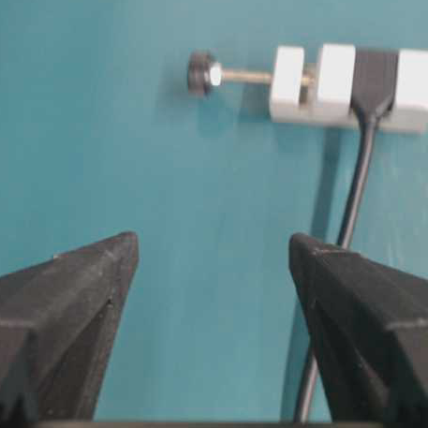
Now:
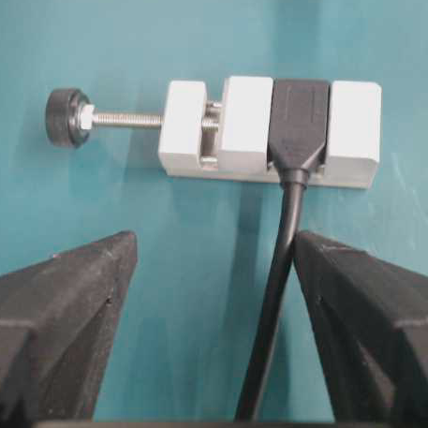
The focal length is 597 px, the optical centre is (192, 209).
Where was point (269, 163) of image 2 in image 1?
[350, 109]
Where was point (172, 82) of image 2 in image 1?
[280, 48]
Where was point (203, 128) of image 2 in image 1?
[302, 84]
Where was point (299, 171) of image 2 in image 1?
[372, 115]
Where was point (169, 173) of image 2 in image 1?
[272, 120]
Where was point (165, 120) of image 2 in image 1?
[274, 77]
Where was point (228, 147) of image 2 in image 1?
[320, 99]
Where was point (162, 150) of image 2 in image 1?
[269, 101]
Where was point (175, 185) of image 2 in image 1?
[277, 126]
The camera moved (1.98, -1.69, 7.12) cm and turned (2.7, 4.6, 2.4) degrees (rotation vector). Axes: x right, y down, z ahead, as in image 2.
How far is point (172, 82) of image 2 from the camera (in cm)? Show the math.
Same point in image 1: (280, 48)
Lens distortion: small
Corrected for the turn = (280, 48) rotated by (-2.7, -4.6, -2.4) degrees = (225, 77)
Disparity in x = 225 - 172 = 53 px
Pixels from centre = 225 - 192 = 33 px
Depth = (focal length · move right - pixels from centre · move ahead) / disparity = (597 · 1.98 - 33 · 7.12) / 53 = (1182.06 - 234.96) / 53 = 947.1 / 53 = 17.9 cm
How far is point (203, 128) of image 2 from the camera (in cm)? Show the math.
Same point in image 1: (302, 84)
Lens distortion: small
Corrected for the turn = (302, 84) rotated by (-2.7, -4.6, -2.4) degrees = (248, 111)
Disparity in x = 248 - 203 = 45 px
Pixels from centre = 248 - 192 = 56 px
Depth = (focal length · move right - pixels from centre · move ahead) / disparity = (597 · 1.98 - 56 · 7.12) / 45 = (1182.06 - 398.72) / 45 = 783.34 / 45 = 17.4 cm
